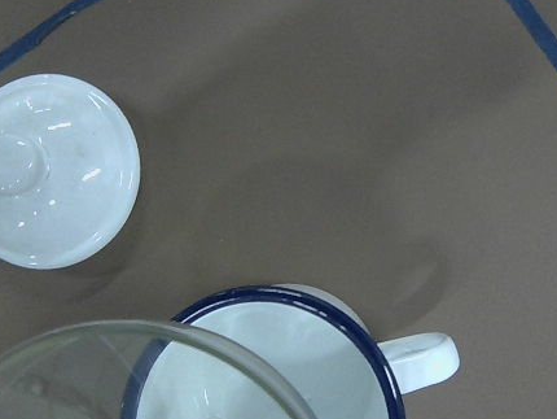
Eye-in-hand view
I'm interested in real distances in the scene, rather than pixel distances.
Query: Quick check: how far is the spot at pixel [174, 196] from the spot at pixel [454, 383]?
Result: 184mm.
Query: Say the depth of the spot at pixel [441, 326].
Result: 318mm.
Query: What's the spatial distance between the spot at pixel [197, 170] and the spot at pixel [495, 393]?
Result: 201mm.
